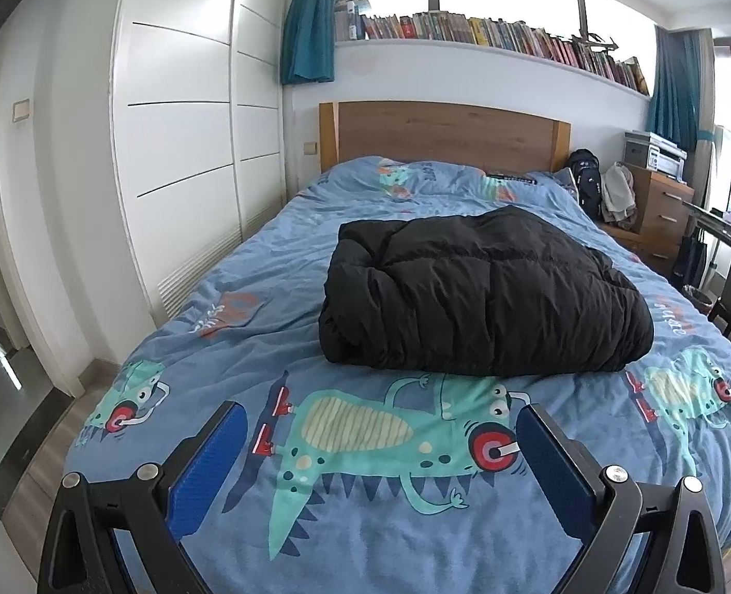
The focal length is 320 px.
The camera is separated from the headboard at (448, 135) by 169.6 cm.
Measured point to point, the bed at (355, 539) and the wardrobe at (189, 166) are 123.2 cm apart.
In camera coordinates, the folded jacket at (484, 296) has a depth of 38.7 cm.
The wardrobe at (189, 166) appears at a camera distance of 99.4 cm.
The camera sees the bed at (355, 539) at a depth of 25.5 cm.
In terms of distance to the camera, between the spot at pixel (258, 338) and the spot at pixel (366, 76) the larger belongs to the spot at pixel (366, 76).
